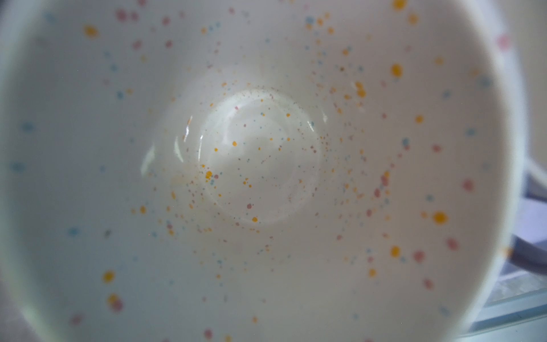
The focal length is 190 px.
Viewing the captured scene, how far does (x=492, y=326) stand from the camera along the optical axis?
0.143 metres

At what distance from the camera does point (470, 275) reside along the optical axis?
2.11 inches

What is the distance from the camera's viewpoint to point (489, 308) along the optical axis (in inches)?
5.57

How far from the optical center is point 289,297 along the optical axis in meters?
0.080

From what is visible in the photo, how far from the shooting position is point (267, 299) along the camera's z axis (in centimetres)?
7.2

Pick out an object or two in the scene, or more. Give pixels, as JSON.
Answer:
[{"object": "speckled white mug", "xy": [260, 160]}]

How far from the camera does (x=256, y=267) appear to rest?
9.5 cm

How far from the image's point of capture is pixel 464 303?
0.172 ft

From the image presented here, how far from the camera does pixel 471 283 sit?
0.053 m
